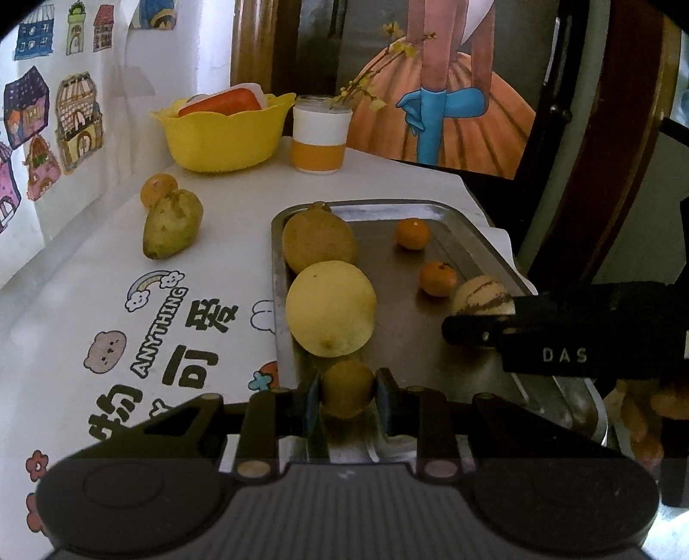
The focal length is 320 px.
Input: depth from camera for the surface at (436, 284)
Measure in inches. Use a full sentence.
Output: The surface at (436, 284) sits 9.5 in from the camera.
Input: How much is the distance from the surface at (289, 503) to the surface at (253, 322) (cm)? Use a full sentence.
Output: The straight-line distance between the surface at (289, 503) and the surface at (253, 322) is 17.9 cm.
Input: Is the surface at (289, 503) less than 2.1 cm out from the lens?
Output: no
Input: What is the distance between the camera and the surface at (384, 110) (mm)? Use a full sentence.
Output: From the viewpoint of this photo, the surface at (384, 110) is 711 mm away.
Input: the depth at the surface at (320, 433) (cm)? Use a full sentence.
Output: In this image, the depth of the surface at (320, 433) is roughly 15.9 cm.
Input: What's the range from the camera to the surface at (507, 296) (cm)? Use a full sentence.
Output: Seen from the camera, the surface at (507, 296) lies at a depth of 18.1 cm.
